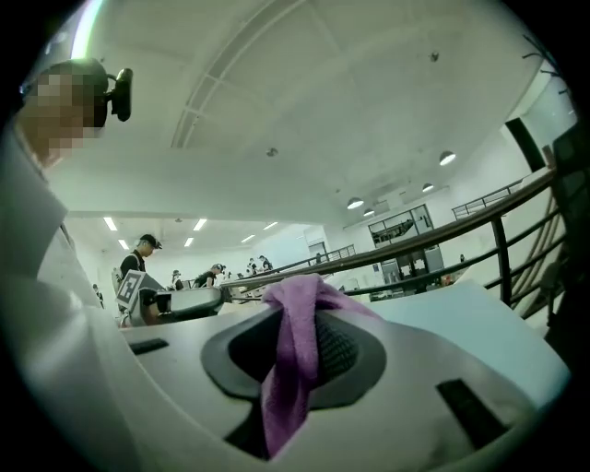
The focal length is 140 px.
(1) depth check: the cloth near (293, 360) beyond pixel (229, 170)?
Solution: no
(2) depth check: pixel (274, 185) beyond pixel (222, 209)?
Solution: yes
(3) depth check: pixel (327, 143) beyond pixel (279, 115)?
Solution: yes
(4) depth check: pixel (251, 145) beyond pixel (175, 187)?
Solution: yes
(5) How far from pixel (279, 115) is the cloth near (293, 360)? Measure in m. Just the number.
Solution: 2.93
